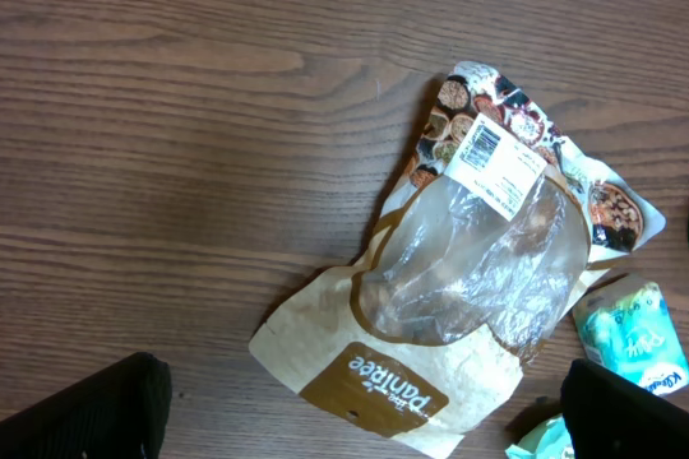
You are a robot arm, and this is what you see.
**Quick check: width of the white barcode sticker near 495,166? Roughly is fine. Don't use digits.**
Five centimetres.

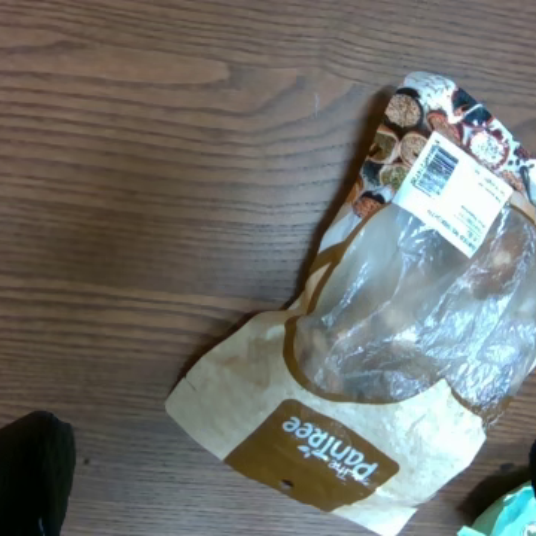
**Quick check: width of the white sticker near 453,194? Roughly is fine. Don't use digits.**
Four centimetres.

